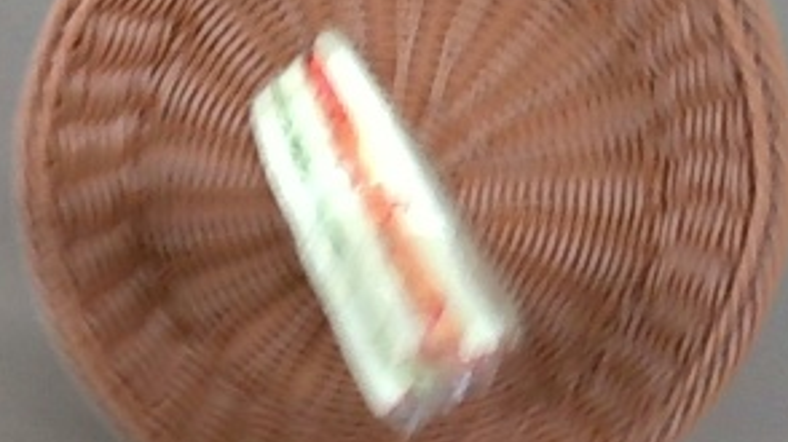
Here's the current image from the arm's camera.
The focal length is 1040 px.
Which is more compact in actual size, the sandwich @ 376,242 or the round reddish-brown wicker basket @ 615,41?
Answer:
The sandwich
If the sandwich @ 376,242 were picked up and set down at the round reddish-brown wicker basket @ 615,41, which way would it have moved across the image: left or right?
Answer:
Right
To get the sandwich @ 376,242 to the round reddish-brown wicker basket @ 615,41, which way does it have to go in the frame: down or up?
Answer:
Up
